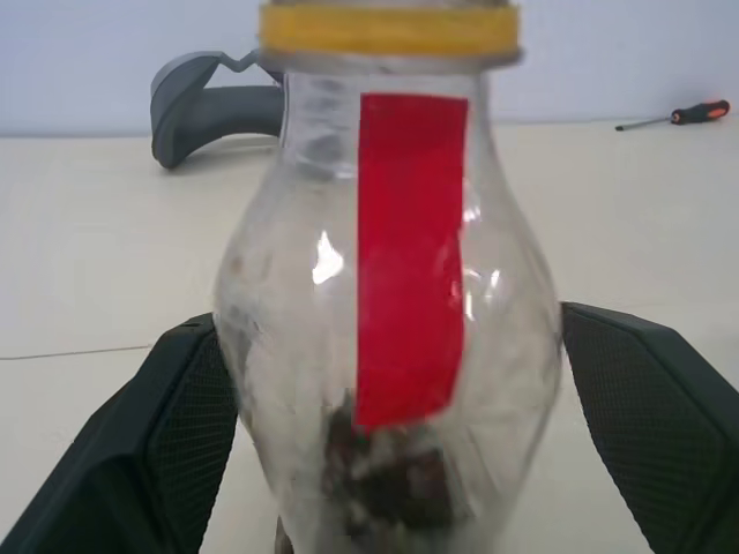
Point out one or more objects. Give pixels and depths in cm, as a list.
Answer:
- little dark drink (386, 489): 9.2 cm

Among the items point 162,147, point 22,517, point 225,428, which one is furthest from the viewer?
point 162,147

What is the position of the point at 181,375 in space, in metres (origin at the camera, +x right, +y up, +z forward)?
(-0.028, -0.014, 0.068)

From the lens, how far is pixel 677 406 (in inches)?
2.52

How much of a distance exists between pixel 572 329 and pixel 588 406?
16 mm

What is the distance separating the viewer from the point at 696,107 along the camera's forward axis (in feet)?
1.951

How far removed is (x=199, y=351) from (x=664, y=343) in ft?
0.244

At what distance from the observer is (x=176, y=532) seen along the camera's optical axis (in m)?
0.062

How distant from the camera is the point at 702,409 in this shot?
60 mm

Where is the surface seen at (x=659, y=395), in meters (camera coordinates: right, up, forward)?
(0.043, -0.017, 0.067)

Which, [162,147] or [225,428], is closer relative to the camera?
[225,428]

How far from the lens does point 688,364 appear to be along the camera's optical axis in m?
0.067

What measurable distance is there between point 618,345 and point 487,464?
4.7 cm

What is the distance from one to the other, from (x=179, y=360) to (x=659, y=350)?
0.244 ft

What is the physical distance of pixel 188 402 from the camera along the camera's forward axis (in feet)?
0.224

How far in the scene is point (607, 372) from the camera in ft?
0.263

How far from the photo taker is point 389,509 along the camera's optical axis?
94 millimetres

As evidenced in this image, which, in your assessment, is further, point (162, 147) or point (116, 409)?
point (162, 147)
